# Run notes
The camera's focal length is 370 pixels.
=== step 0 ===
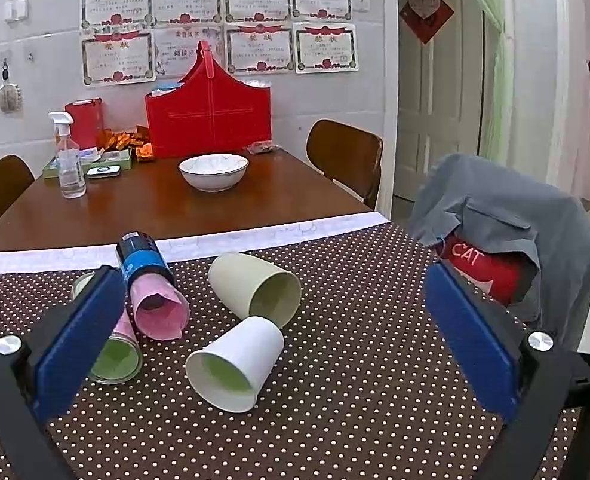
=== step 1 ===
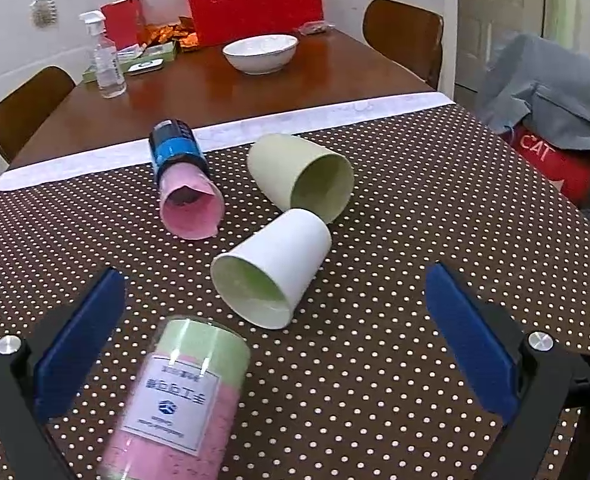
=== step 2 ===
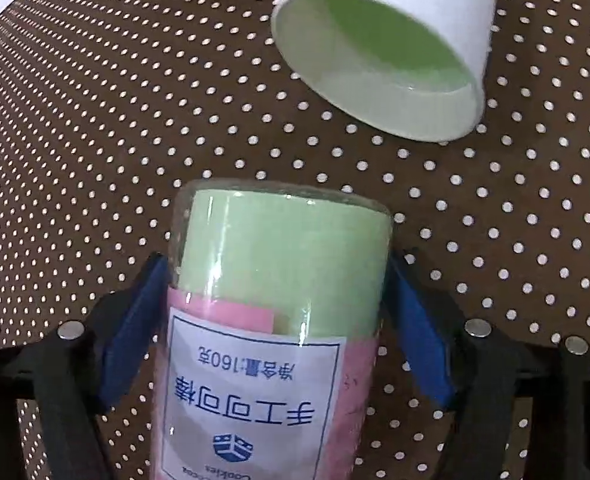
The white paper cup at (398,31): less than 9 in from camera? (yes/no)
Yes

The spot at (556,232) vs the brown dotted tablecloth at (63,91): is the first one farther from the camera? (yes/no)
No

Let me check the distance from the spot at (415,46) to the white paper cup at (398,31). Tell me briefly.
0.4 in

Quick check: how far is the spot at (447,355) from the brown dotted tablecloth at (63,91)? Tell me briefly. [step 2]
Looks like 10.6 in.

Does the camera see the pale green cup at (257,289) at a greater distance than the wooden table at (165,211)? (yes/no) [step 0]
No

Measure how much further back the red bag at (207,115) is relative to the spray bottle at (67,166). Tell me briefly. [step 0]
13.0 in behind.

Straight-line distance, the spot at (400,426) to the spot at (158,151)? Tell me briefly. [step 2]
About 6.7 in, straight-line.

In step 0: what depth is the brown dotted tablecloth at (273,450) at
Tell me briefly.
11.4 in or so.

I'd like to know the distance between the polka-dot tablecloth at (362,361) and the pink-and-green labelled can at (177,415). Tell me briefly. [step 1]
About 5.6 in.

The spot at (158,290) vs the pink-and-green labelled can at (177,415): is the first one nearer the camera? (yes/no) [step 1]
No

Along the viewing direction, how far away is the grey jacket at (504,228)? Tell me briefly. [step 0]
Depth: 26.7 in.

